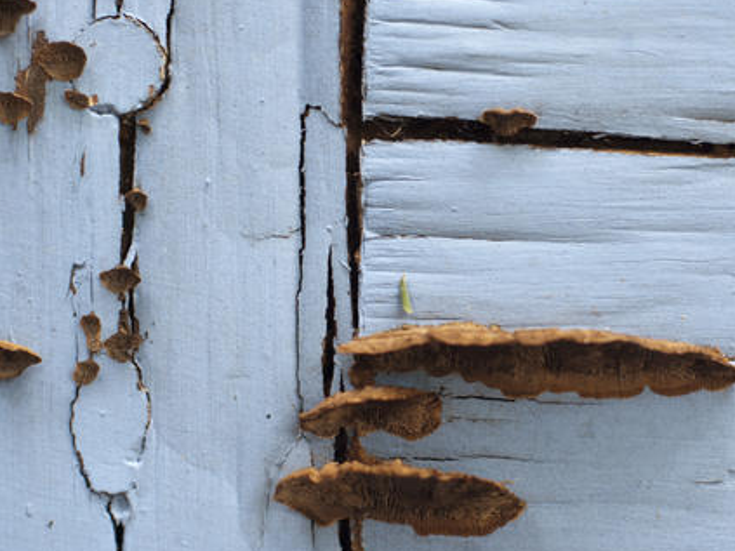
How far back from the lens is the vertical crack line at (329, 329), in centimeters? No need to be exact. Close to 12 centimeters.
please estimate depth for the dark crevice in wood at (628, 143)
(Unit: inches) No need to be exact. I'd estimate 5 inches.
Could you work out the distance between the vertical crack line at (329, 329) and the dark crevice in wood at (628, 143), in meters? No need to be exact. About 0.05 meters apart.
